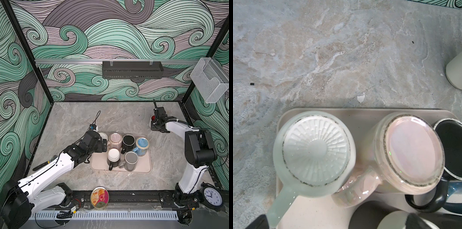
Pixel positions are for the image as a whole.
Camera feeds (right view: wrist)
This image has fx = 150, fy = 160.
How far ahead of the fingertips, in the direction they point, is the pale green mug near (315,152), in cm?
About 7.3 centimeters.

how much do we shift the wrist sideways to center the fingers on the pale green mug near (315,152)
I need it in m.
Left 0.023 meters.

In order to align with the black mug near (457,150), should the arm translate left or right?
Right.

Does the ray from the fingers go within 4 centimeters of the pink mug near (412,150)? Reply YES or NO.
NO.

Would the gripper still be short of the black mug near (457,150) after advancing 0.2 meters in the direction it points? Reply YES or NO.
NO.

